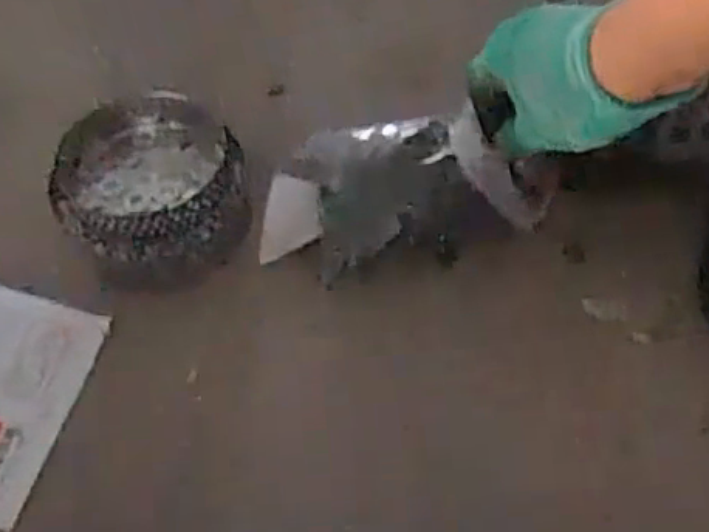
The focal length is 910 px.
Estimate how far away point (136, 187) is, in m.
0.581
